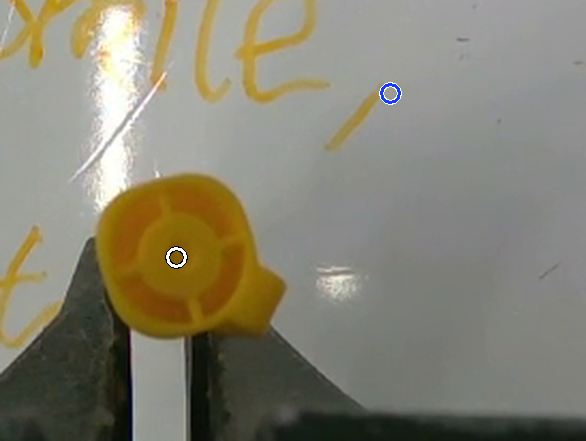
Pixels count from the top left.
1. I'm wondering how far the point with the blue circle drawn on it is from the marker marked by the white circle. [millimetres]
118
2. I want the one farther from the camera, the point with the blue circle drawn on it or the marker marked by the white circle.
point with the blue circle drawn on it
